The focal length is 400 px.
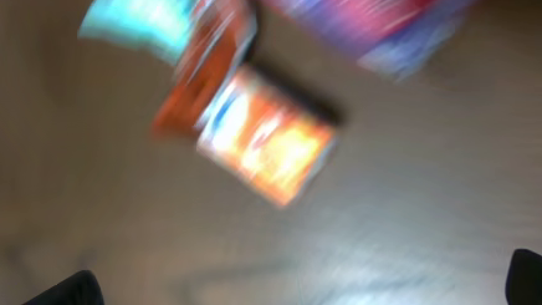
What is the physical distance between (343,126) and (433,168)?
0.058 metres

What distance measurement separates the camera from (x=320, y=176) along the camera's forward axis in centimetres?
25.8

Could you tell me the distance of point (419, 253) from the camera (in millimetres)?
235

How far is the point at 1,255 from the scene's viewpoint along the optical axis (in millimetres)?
407

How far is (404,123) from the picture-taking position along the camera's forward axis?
23.3 centimetres

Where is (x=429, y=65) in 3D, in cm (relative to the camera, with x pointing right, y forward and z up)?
(9.0, 22.4, 4.9)

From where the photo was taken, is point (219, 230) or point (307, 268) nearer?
point (307, 268)

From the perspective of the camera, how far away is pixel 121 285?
342mm

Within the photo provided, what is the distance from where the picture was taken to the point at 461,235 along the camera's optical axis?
8.83 inches

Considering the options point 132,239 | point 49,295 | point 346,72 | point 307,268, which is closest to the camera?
point 49,295

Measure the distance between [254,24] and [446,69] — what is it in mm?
125

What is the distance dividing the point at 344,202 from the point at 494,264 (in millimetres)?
91

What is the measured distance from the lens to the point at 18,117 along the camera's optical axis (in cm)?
37.9

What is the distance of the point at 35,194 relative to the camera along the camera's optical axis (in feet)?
1.240

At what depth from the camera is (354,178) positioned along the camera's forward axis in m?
0.248

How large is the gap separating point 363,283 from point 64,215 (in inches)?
10.49

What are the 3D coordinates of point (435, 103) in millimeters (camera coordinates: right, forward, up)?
(94, 224, 28)

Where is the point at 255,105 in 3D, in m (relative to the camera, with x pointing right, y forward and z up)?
(-0.009, 0.238, 0.028)

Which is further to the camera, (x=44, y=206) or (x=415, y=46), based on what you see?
(x=44, y=206)

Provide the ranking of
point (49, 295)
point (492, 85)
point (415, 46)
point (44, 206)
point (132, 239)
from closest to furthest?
point (49, 295) < point (415, 46) < point (492, 85) < point (132, 239) < point (44, 206)

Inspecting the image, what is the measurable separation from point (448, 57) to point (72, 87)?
0.962ft

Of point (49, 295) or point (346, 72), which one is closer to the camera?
point (49, 295)

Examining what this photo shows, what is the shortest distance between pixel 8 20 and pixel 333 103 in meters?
0.316
